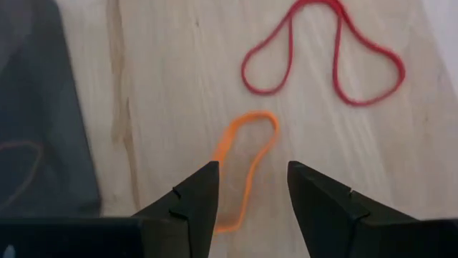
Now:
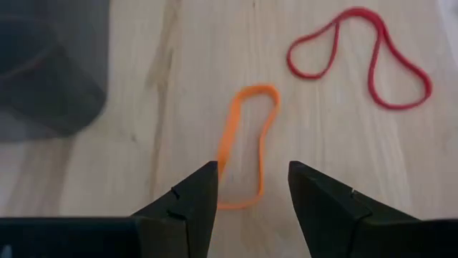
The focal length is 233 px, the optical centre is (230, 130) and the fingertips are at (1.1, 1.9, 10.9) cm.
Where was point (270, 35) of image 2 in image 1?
[220, 53]
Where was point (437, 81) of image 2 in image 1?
[410, 58]
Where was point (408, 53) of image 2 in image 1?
[374, 34]
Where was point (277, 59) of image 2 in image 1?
[232, 79]
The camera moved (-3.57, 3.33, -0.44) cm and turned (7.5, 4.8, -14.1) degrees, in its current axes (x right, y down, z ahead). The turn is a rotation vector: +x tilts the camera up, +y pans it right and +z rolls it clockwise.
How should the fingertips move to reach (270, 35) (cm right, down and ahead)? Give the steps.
Same point in image 1: (220, 53)
Lens distortion: small
Corrected for the turn = (220, 53) rotated by (-7.5, -4.8, 14.1) degrees = (216, 83)
Parallax in x = 216 - 270 = -54 px
Pixels from centre = 216 - 230 = -14 px
Depth = (focal length · move right - pixels from centre · move ahead) / parallax = (233 · (-3.57) - (-14) · (-0.44)) / (-54) = (-831.81 - 6.16) / (-54) = -837.97 / (-54) = 15.5 cm
Right of the camera = (x - centre x) · depth / focal length = (270 - 230) · 15.5 / 233 = 2.7 cm
Down from the camera = (y - centre y) · depth / focal length = (35 - 130) · 15.5 / 233 = -6.3 cm
Offset = (right, down, depth) - fingertips = (2.7, -6.3, 15.5) - (1.1, 1.9, 10.9) = (1.6, -8.2, 4.6) cm
Would the fingertips close on that exact spot? no
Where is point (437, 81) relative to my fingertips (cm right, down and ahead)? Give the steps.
Same point in image 1: (410, 58)
Lens distortion: small
Corrected for the turn = (410, 58) rotated by (-7.5, -4.8, 14.1) degrees = (385, 133)
Parallax in x = 385 - 437 = -52 px
Pixels from centre = 385 - 230 = 155 px
Depth = (focal length · move right - pixels from centre · move ahead) / parallax = (233 · (-3.57) - 155 · (-0.44)) / (-52) = (-831.81 - (-68.2)) / (-52) = -763.61 / (-52) = 14.7 cm
Right of the camera = (x - centre x) · depth / focal length = (437 - 230) · 14.7 / 233 = 13.1 cm
Down from the camera = (y - centre y) · depth / focal length = (81 - 130) · 14.7 / 233 = -3.1 cm
Offset = (right, down, depth) - fingertips = (13.1, -3.1, 14.7) - (1.1, 1.9, 10.9) = (12.0, -5.0, 3.8) cm
Would the fingertips close on that exact spot? no
